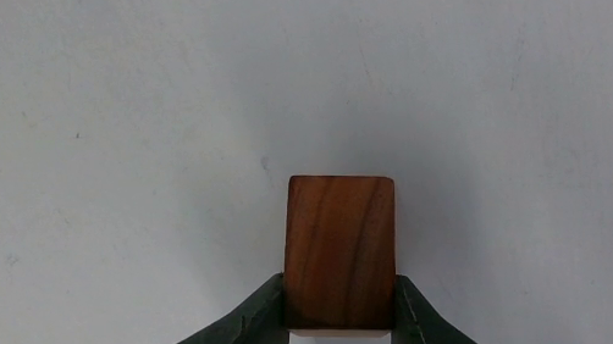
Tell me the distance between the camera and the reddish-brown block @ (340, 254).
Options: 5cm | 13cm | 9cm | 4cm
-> 13cm
